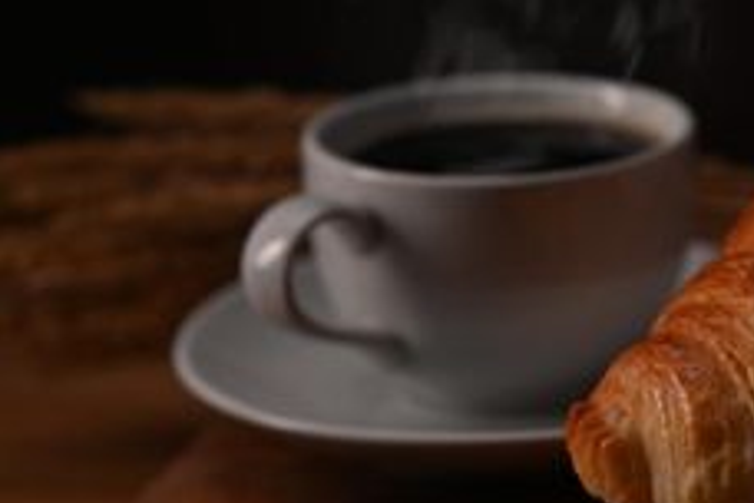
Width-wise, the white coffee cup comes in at 0.082 m.
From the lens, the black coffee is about 0.993 m away.
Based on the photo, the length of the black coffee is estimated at 0.075 m.
